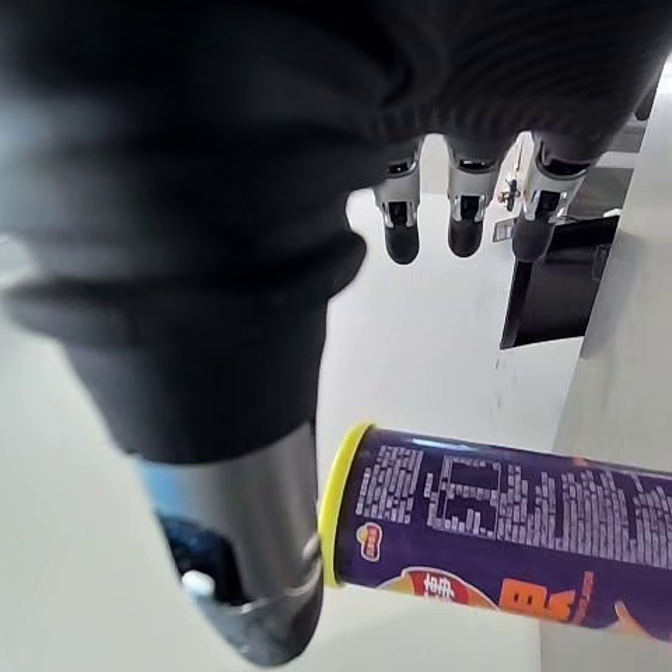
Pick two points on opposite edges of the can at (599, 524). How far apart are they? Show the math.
Real span ≈ 4.2 cm
Edge pixels: (584, 626), (608, 466)
Apparent span = √((608 - 584)² + (626 - 466)²) = 162 px
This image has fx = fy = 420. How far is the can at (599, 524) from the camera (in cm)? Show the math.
Depth = focal length · real span / apparent span = 420 · 4.2 / 162 = 10.9 cm
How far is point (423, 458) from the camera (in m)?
0.13
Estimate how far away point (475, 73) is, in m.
0.06
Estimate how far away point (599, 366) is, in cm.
57.4
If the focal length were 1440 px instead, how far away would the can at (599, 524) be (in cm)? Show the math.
Depth = focal length · real span / apparent span = 1440 · 4.2 / 162 = 37.3 cm
